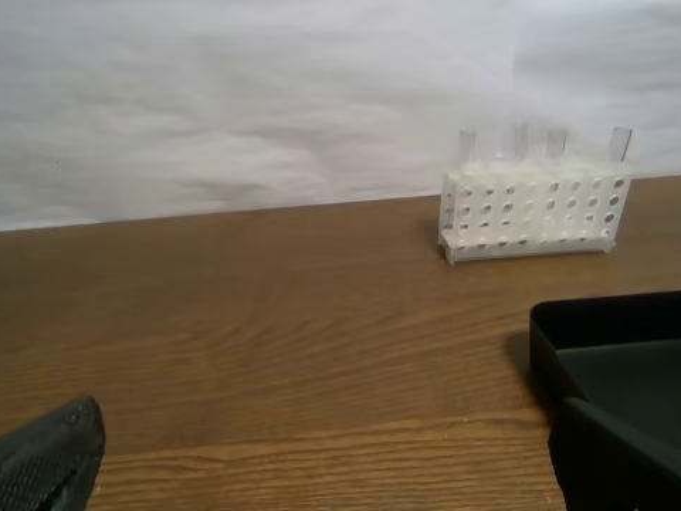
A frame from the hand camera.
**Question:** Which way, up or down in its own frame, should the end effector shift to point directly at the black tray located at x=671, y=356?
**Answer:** Down.

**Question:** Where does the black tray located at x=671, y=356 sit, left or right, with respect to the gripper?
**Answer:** Right.

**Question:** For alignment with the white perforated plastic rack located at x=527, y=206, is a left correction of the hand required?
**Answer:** No.

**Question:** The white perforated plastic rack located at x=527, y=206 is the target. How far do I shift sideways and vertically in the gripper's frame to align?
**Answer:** Right: 0.176m, down: 0.083m.

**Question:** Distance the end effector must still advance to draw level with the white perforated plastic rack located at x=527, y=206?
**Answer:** 0.365m.

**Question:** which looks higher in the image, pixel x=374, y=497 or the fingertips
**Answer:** The fingertips.

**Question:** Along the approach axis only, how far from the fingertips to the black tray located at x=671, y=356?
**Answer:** 0.223m.

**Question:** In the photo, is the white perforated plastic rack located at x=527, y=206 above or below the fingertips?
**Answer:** Above.

